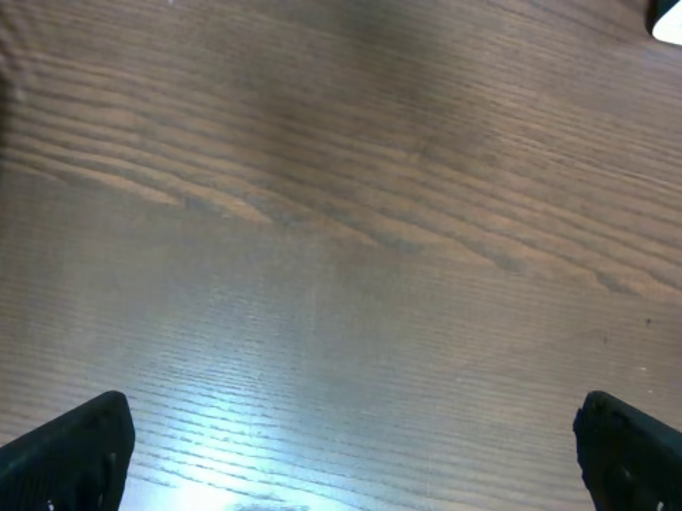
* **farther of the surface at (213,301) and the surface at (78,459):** The surface at (213,301).
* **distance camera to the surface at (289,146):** 0.318m.
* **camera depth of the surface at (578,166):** 0.343m.
